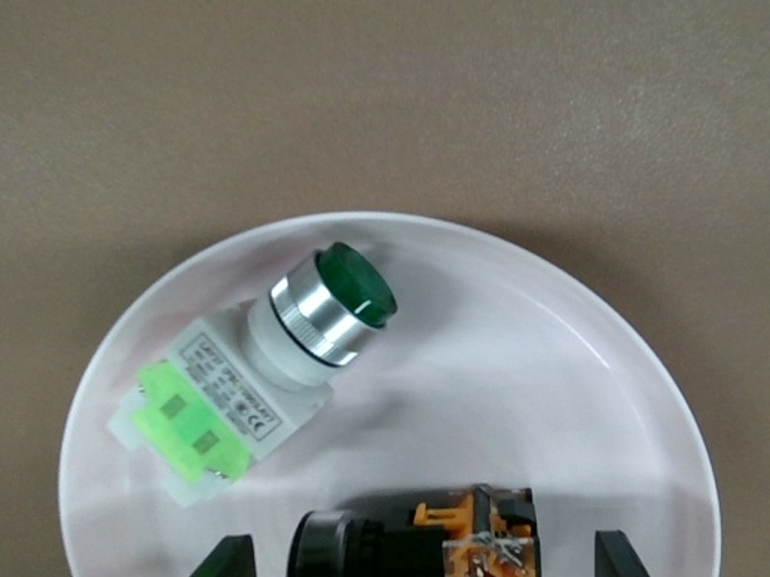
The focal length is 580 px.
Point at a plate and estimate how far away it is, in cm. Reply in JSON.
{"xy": [507, 379], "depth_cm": 16.1}
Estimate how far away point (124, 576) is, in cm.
17.5
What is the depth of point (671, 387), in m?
0.14
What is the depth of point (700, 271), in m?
0.15
